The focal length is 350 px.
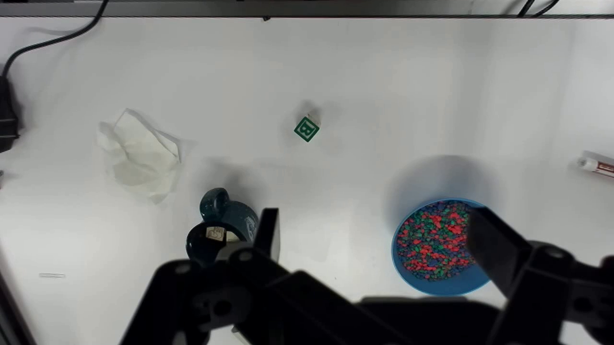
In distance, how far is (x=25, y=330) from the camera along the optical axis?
2.638ft

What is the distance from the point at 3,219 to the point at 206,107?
0.499 m

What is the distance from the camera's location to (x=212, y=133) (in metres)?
0.592

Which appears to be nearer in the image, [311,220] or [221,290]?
[221,290]

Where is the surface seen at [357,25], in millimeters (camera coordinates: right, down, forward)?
(69, -218, 512)

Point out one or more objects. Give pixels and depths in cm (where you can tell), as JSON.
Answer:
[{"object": "lettered block", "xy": [215, 233], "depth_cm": 62.1}, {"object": "dark teal mug", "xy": [238, 218], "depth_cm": 58.7}, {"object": "marker", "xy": [602, 168]}]

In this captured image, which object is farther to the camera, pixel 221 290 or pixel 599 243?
pixel 599 243

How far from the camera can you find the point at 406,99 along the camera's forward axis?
54.0 cm

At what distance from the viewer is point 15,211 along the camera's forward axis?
69.0 centimetres

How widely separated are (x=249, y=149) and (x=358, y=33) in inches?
9.90

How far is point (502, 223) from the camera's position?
0.141 metres

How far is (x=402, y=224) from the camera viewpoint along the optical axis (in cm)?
57.2

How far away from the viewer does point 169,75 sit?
1.856ft

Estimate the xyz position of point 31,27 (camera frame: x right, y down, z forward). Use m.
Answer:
(-0.443, -0.235, 0.560)

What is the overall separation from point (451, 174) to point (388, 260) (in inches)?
7.55

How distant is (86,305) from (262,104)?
0.599 m

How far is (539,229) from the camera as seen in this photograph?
58.6 cm

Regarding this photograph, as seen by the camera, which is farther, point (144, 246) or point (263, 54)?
point (144, 246)
